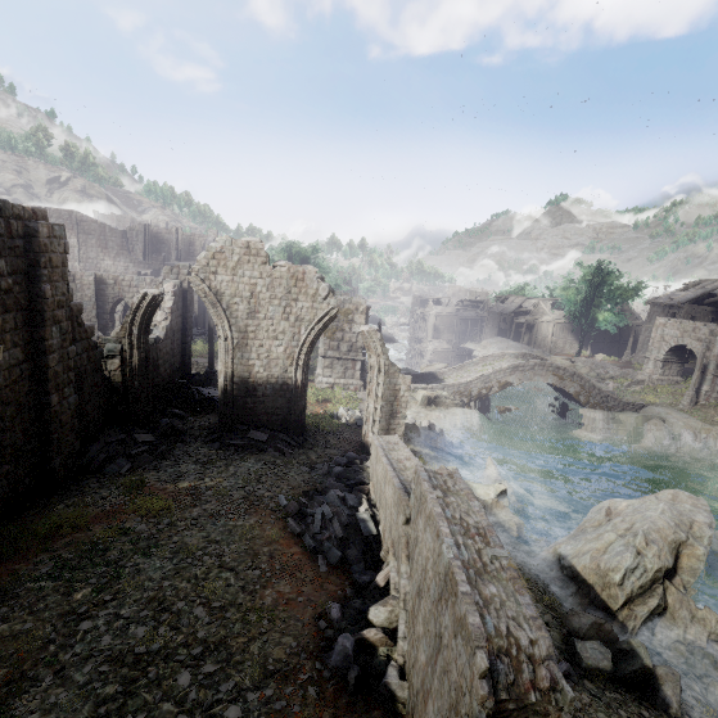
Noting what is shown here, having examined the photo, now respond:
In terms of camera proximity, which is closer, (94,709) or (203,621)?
(94,709)

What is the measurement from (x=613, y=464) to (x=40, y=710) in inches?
1094

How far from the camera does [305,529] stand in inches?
411

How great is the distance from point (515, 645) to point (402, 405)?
44.5 ft

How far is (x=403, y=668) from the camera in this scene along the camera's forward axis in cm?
611

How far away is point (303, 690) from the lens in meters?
5.93

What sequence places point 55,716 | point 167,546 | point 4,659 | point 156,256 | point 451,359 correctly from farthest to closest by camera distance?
1. point 451,359
2. point 156,256
3. point 167,546
4. point 4,659
5. point 55,716

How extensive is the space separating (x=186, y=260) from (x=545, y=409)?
5374 cm

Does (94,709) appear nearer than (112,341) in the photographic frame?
Yes

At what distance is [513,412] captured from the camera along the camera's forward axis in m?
34.3

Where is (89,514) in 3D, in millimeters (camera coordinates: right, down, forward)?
(-6444, 3757, 10062)

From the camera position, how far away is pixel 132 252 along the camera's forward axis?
61.8 m

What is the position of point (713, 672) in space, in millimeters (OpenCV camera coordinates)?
(8517, 7537, 9105)

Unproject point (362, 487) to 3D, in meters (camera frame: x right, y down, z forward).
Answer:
(0.14, 4.04, 12.67)

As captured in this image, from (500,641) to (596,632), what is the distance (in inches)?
286

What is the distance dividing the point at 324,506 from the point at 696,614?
9987 mm

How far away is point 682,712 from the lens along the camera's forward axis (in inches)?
295

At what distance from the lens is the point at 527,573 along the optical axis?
11.4 metres

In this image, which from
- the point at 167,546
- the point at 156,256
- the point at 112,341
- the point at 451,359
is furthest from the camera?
the point at 451,359

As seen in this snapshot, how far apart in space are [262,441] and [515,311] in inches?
2747

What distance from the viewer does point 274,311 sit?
15.9m

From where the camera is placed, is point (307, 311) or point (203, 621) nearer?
point (203, 621)

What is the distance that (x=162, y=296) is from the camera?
51.1ft
